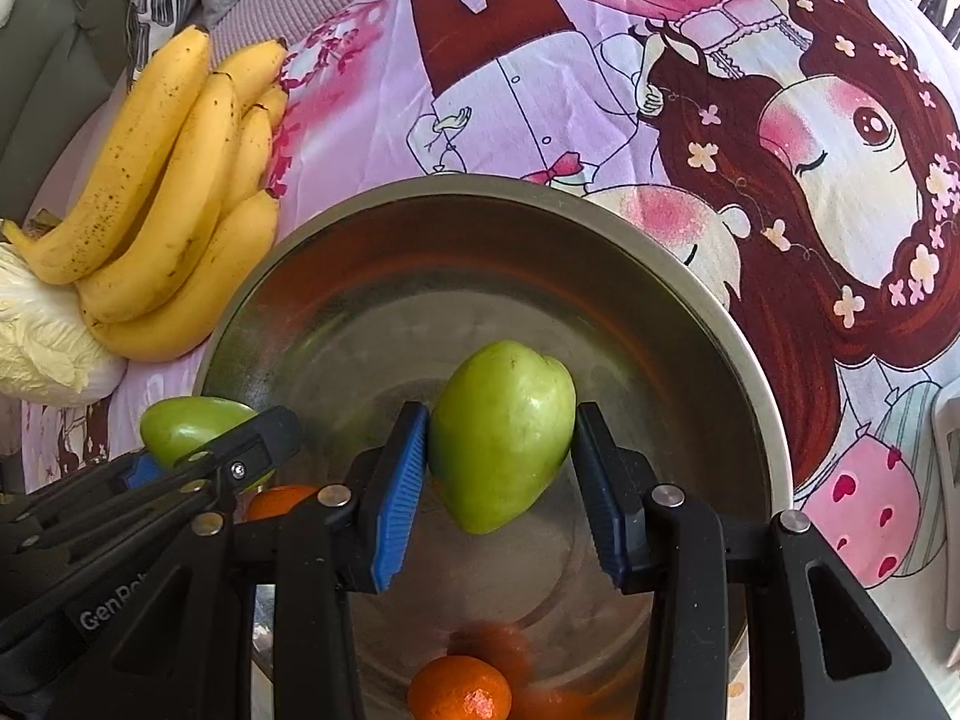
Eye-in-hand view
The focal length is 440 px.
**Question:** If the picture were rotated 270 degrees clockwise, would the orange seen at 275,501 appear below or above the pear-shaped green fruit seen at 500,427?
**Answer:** below

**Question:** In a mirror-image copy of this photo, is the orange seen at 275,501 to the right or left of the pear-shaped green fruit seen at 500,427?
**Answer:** right

